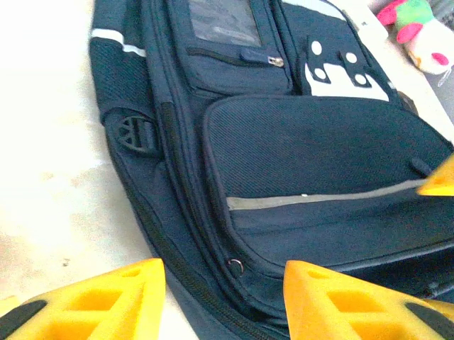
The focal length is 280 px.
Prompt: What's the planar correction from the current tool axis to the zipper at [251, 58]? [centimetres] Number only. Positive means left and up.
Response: -2.7, 5.2

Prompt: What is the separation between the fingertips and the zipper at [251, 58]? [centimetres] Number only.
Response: 24.1

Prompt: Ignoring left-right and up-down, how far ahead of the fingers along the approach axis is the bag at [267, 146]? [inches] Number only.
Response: 5.7

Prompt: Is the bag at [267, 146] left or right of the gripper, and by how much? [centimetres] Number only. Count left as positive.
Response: -3.5

